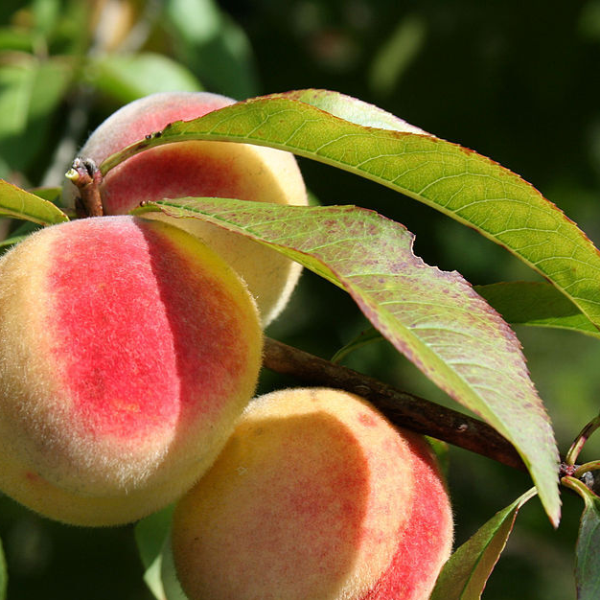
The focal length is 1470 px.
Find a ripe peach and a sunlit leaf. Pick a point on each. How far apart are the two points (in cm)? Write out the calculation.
Ripe peach: pixel (102, 368), depth ≈ 28.5 cm
Sunlit leaf: pixel (407, 311), depth ≈ 27.2 cm
Difference across the image ≈ 5.8 cm
Depth difference = 28.5 − 27.2 = 1.3 cm
Distance = √(difference across the image² + depth difference²) = √(5.8² + 1.3²) = 5.9 cm
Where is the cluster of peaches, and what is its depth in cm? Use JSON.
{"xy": [89, 392], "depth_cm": 28.5}
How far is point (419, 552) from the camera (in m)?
0.320
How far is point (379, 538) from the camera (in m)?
0.313
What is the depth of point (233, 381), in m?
0.296
